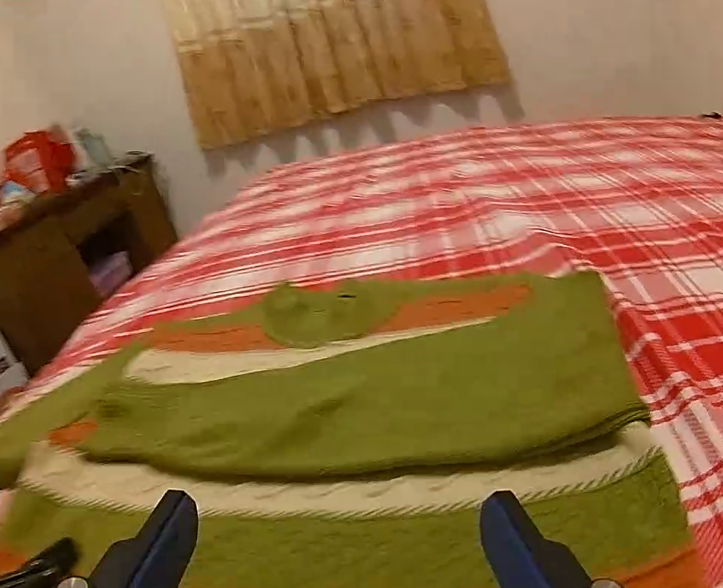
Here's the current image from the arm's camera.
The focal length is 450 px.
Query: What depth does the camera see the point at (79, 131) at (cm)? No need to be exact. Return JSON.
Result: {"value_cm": 203}
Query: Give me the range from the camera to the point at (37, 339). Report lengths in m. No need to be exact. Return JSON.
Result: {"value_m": 1.42}
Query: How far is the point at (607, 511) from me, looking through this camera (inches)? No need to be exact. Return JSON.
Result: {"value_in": 6}
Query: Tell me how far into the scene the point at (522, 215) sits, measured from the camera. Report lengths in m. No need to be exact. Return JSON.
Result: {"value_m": 0.52}
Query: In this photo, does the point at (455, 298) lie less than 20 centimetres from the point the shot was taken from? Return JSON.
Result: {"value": false}
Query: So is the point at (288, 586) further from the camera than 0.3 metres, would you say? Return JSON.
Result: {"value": false}
